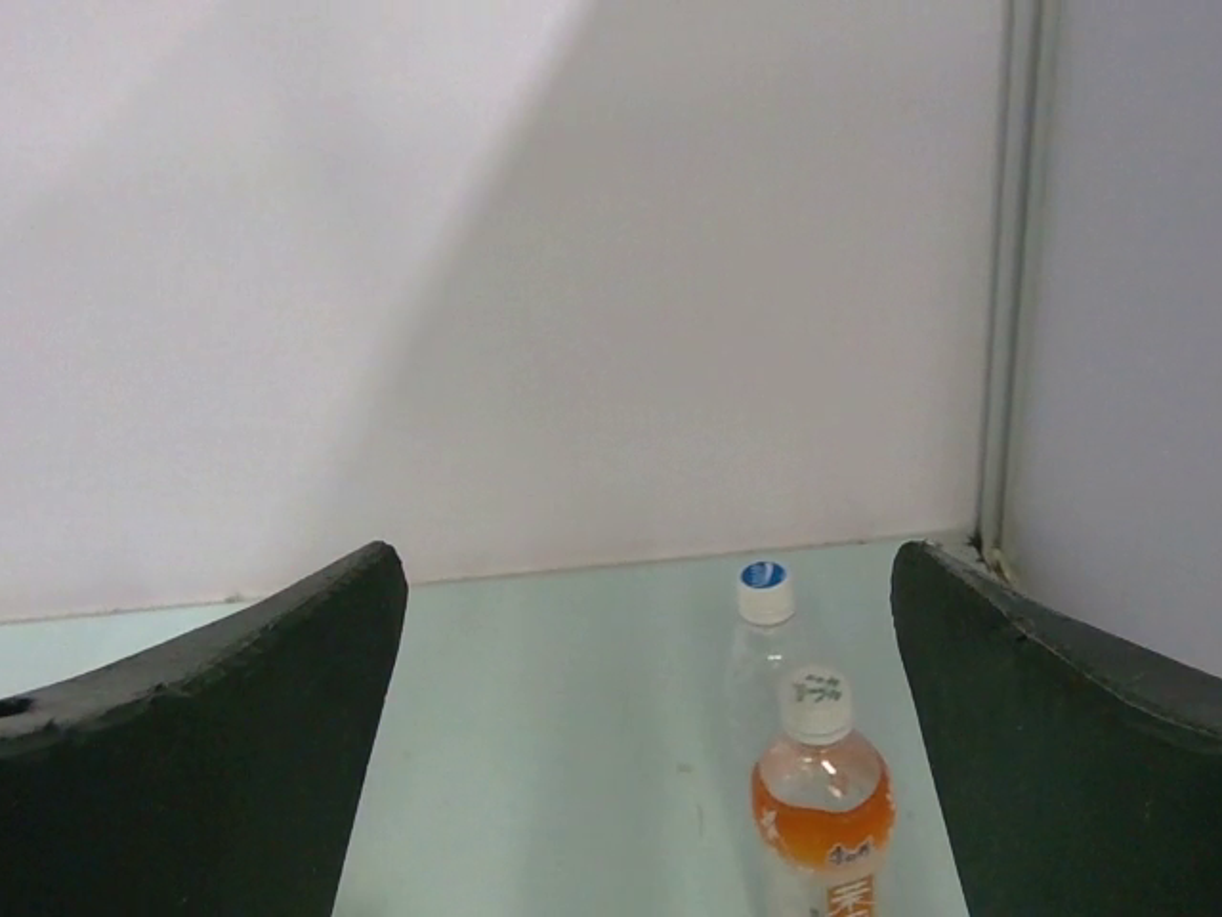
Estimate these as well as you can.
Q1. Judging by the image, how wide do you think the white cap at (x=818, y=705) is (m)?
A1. 0.029

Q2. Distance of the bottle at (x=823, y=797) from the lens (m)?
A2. 0.338

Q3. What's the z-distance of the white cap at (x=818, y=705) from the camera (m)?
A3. 0.333

